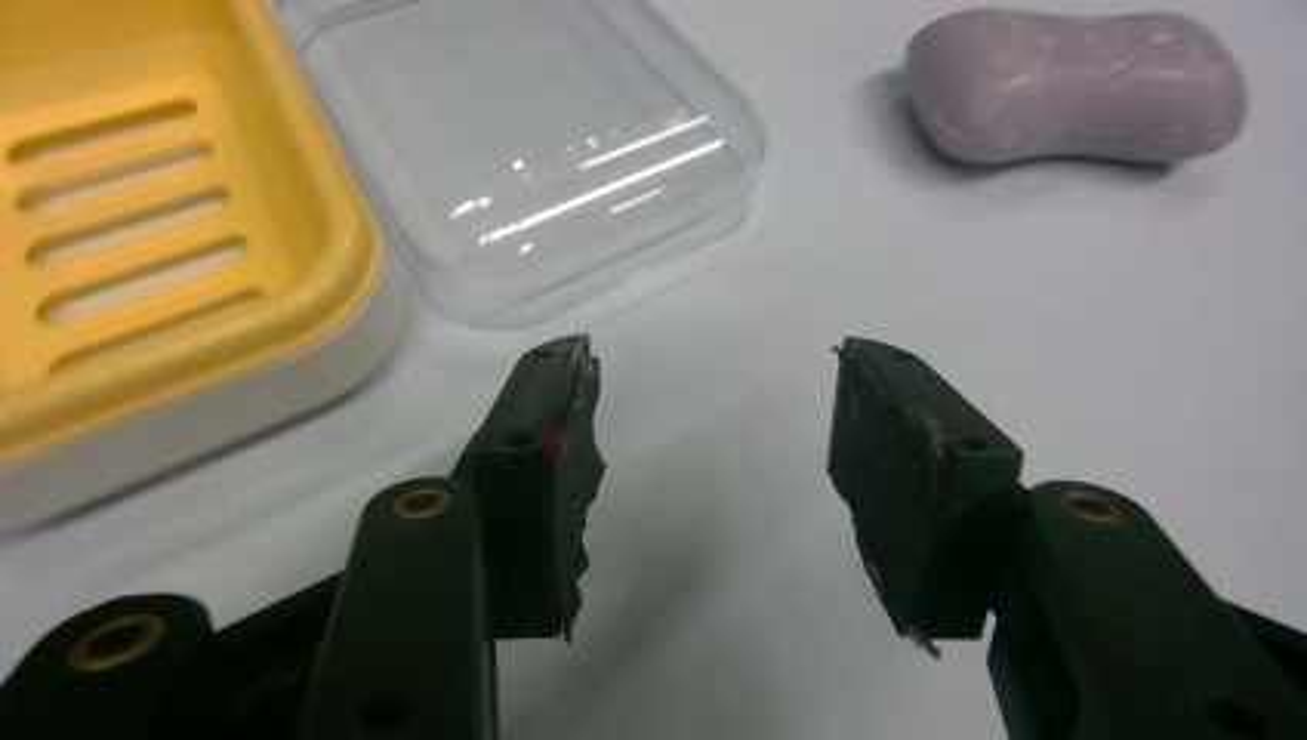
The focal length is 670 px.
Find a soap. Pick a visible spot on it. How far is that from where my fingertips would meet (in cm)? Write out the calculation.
Where the fingertips would meet: at (710, 414), depth ~ 11.4 cm
Soap: at (1077, 87), depth ~ 18.0 cm
Ahead = object depth - fingertip depth = 18.0 - 11.4 = 6.6 cm
Right of the fingertips ~ 10.5 cm
Down from the fingertips ~ -8.4 cm
Total distance = sqrt(ahead**2 + right**2 + down**2) = sqrt(6.6**2 + 10.5**2 + (-8.4)**2) = 15.0 cm
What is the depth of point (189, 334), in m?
0.110
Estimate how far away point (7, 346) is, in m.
0.143
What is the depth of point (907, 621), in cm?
7.8
